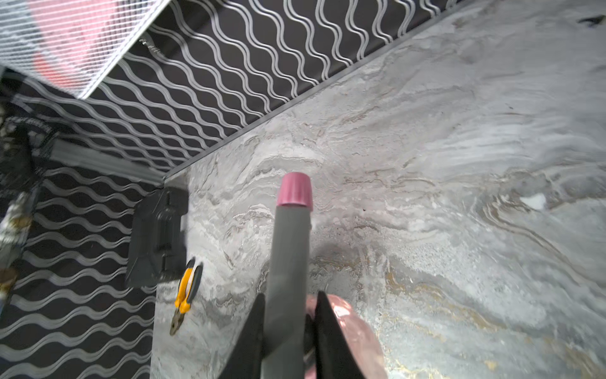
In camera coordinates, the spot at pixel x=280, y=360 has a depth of 2.8 inches.
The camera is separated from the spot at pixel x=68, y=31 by 9.0 inches.
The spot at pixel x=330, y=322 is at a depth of 2.9 inches.
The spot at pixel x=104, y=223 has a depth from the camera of 24.0 inches.
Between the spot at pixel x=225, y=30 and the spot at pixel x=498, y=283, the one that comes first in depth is the spot at pixel x=498, y=283.
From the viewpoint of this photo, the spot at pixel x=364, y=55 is 17.6 inches away.
